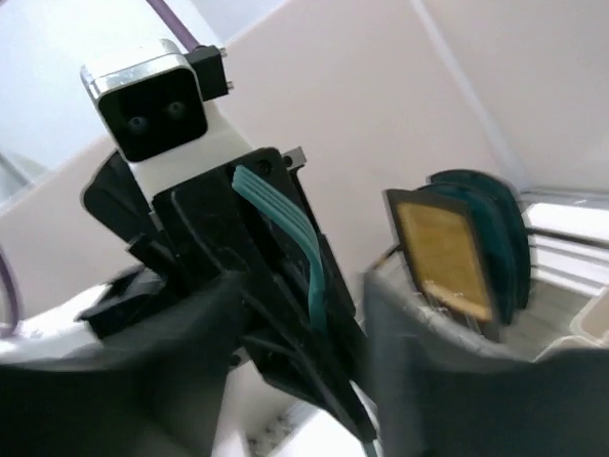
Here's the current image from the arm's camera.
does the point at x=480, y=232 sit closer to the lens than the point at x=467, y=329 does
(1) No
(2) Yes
2
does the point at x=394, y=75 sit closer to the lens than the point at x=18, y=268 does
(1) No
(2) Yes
1
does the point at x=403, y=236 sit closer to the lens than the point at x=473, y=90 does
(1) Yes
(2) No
1
